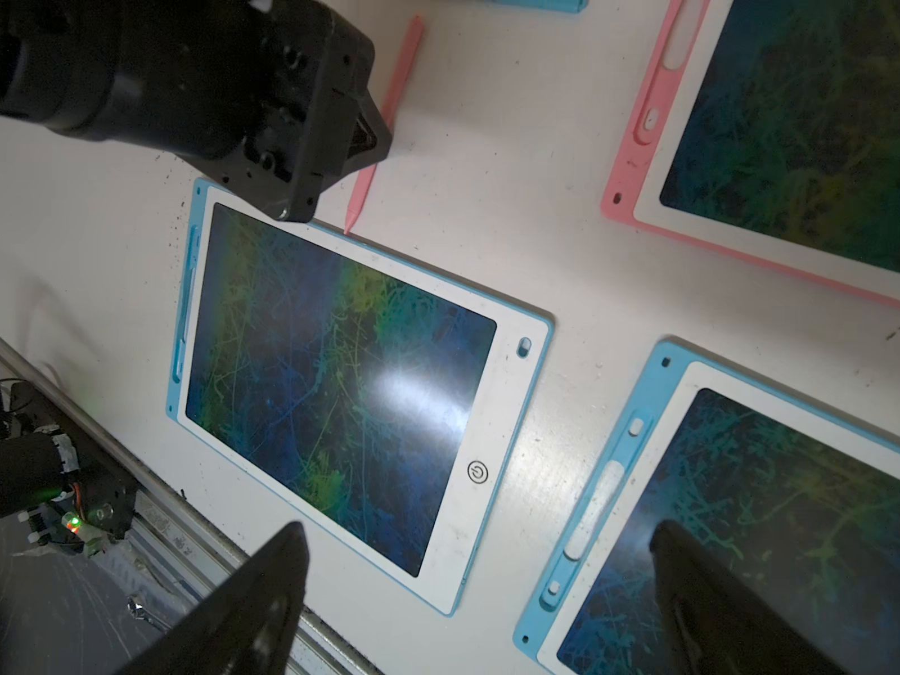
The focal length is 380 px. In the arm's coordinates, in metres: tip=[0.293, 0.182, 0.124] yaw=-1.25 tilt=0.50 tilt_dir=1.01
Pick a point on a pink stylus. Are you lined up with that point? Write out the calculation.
Pink stylus: pixel (412, 40)
Where the gripper would land: (544, 414)
Offset right in the image ≈ -0.078 m
Offset up in the image ≈ 0.194 m
Image right, in the arm's axes = (cos(yaw), sin(yaw)) = (cos(-1.25), sin(-1.25)) = (0.315, -0.949)
Image up, in the arm's axes = (-sin(yaw), cos(yaw)) = (0.949, 0.315)
Move = offset right × image right + offset up × image up = -0.078 × (0.315, -0.949) + 0.194 × (0.949, 0.315) = (0.160, 0.135) m
Goal = tip + move = (0.293, 0.182) + (0.160, 0.135) = (0.453, 0.317) m
Distance to move = √(0.160² + 0.135²) = 0.209 m
Lined up (within 0.02 m)? 0.209 ≥ 0.02, so no
